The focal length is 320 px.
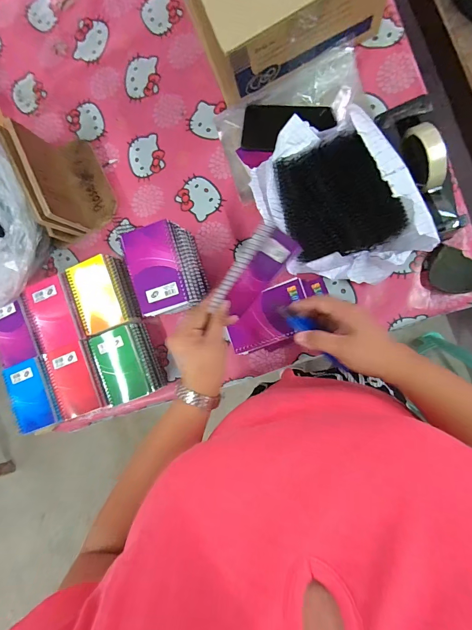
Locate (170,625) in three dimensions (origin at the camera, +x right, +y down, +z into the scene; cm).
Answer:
(-3.5, 16.5, 17.1)

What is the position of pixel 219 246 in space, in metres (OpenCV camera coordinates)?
(-0.031, -0.131, 0.609)

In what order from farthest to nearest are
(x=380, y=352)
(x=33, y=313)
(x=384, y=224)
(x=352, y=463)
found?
1. (x=33, y=313)
2. (x=384, y=224)
3. (x=380, y=352)
4. (x=352, y=463)

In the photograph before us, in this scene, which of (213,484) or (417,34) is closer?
(213,484)

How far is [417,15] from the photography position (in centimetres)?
87.4

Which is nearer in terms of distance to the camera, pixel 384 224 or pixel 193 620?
pixel 193 620

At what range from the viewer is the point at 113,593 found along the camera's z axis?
0.658ft

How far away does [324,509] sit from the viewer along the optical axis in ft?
0.655

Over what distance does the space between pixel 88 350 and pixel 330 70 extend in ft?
2.137

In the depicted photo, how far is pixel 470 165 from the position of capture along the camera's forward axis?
89.3 cm

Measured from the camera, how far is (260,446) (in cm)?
26.0

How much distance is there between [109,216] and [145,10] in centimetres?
40.0

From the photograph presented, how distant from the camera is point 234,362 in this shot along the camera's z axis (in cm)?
59.5

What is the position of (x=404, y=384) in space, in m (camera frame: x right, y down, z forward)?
(0.181, 0.074, 0.344)

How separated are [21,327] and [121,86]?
515 mm

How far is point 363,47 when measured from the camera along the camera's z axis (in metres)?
0.535

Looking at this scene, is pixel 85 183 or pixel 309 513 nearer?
pixel 309 513

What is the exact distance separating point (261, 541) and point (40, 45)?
3.040ft

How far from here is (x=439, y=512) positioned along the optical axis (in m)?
0.185

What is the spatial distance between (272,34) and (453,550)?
2.051ft

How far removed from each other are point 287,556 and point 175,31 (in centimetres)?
81.5

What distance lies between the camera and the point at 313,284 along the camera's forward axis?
525 millimetres

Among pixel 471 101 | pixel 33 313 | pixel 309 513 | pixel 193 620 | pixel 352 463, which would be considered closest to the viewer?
pixel 193 620
